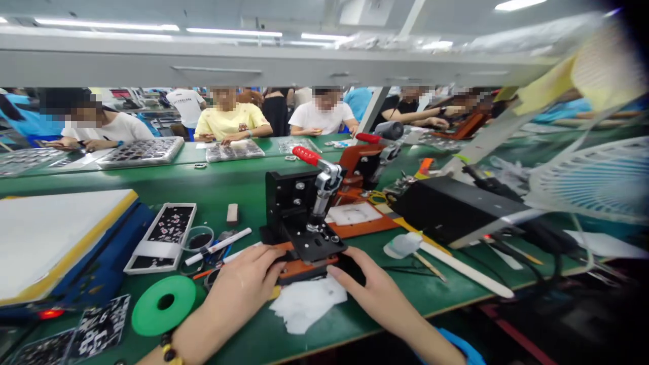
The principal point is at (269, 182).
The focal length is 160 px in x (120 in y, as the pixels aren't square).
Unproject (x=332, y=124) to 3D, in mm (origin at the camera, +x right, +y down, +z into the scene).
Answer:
(487, -593, 1222)

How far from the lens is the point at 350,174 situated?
0.329 m

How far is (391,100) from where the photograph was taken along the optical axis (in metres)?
1.170

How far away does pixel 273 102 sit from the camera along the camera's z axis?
1.888 meters

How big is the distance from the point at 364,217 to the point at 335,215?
71 mm

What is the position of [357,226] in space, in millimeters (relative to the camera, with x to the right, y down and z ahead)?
(208, 139, 375)

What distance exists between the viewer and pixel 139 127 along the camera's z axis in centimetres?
93.6

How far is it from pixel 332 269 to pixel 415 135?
3.866 feet

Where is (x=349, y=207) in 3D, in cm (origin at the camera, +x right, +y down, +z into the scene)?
(21.2, 9.0, 41.8)

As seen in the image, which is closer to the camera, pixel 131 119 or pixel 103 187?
pixel 103 187

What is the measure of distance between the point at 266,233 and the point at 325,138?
0.990 metres

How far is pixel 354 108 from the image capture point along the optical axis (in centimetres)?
255.7

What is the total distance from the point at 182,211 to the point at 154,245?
151 millimetres

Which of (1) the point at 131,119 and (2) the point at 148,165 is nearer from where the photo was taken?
(2) the point at 148,165

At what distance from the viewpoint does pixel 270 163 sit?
731 millimetres

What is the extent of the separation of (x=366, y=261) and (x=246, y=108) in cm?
113.3

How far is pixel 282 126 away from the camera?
2.104 metres

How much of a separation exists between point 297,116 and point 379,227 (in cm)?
112.6

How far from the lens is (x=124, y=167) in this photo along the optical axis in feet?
2.275

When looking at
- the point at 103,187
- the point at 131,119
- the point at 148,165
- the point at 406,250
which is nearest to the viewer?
the point at 406,250

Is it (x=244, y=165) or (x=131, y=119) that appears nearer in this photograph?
(x=244, y=165)

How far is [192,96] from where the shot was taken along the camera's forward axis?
6.636 ft

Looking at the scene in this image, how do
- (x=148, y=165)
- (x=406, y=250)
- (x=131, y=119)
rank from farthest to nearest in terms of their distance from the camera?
(x=131, y=119) > (x=148, y=165) > (x=406, y=250)
